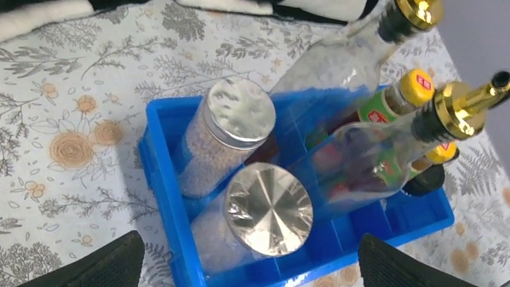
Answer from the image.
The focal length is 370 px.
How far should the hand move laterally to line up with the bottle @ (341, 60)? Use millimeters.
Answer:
65mm to the right
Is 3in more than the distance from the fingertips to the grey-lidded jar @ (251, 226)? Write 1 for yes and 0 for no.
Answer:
0
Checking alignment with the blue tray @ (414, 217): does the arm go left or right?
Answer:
right
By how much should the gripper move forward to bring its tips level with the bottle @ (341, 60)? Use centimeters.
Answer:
16.8cm
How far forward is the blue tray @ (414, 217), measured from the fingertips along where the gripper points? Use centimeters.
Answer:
20.7cm
